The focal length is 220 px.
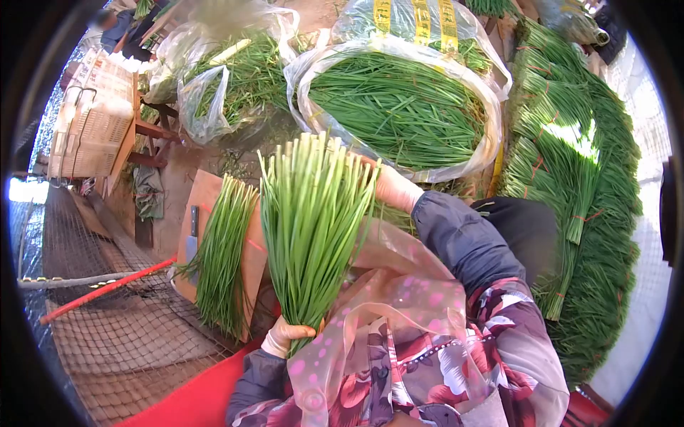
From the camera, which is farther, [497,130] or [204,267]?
[204,267]

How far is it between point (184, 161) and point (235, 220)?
2.630 feet

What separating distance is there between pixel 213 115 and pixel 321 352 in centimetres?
64.1

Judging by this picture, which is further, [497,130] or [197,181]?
[197,181]

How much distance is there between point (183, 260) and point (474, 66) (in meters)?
1.229

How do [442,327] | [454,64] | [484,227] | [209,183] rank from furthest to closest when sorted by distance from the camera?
[209,183] > [454,64] > [484,227] > [442,327]

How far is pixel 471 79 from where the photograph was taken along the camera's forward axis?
0.453m

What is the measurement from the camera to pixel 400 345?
20.7 cm

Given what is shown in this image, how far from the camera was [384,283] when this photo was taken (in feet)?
1.234

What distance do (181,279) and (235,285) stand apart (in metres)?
0.299

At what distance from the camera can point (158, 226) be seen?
1.010 m

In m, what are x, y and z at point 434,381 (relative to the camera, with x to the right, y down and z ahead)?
(0.085, 0.159, 0.147)

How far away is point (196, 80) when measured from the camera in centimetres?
50.1

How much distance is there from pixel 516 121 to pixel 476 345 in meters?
0.784

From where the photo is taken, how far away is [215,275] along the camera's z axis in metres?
0.529

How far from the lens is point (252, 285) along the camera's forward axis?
0.538 meters

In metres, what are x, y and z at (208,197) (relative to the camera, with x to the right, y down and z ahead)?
(-0.419, -0.046, 0.581)

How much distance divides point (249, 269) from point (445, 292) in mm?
493

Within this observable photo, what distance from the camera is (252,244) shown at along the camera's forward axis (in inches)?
21.33

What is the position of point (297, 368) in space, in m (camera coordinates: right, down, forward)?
(-0.056, 0.185, 0.207)

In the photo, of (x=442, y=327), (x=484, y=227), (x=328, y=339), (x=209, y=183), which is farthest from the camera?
(x=209, y=183)

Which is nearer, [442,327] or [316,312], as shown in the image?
[442,327]

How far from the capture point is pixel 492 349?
15.3 cm
